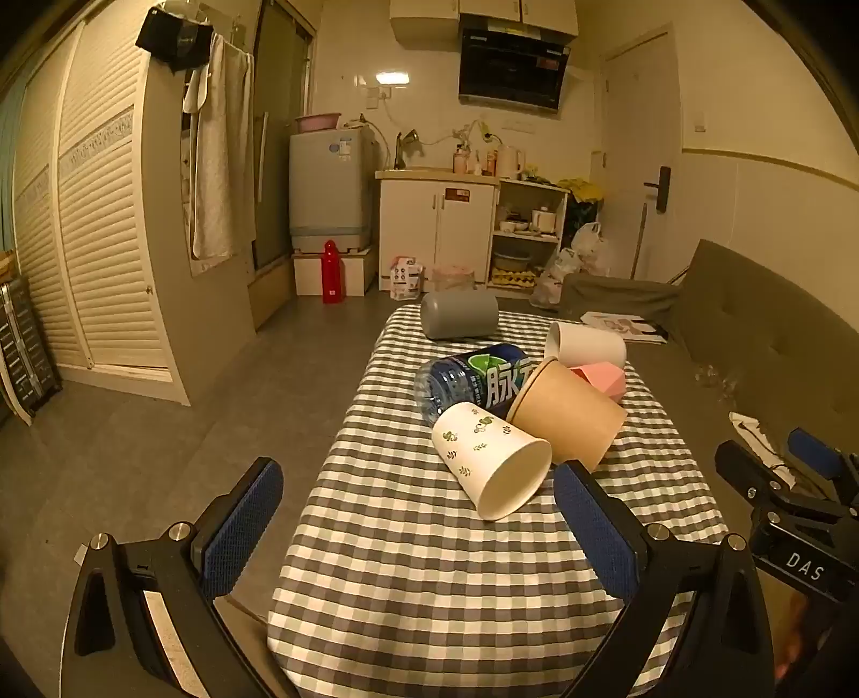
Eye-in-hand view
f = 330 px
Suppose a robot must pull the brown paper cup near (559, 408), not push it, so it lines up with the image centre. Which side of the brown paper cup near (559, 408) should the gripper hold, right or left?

Left.

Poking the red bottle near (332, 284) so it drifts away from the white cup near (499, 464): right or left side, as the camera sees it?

Right.

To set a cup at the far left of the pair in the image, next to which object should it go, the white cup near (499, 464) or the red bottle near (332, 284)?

The red bottle.

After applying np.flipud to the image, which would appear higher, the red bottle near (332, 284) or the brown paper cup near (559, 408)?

The brown paper cup.

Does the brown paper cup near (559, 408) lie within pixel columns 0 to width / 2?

No.

